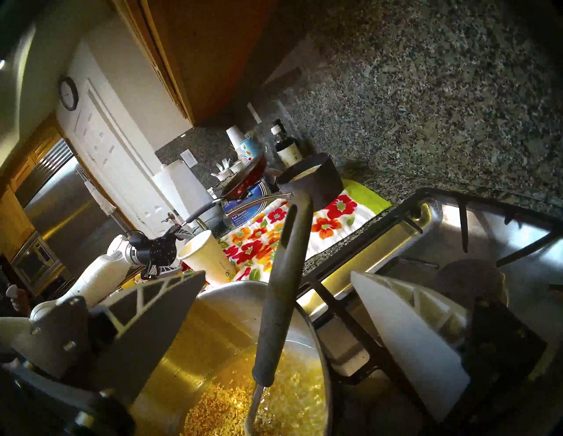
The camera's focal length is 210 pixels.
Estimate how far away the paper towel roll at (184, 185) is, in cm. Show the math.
True size ≈ 14.6 cm
Opposite edges: (167, 199), (195, 177)
Size in pixels = sqrt((195 - 167)^2 + (199 - 177)^2) = 36 px
Distance from the camera = focal length * true size / size in pixels = 210 * 14.6 / 36 = 85.2 cm
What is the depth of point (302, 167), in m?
0.591
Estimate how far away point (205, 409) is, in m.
0.178
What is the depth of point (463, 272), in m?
0.195
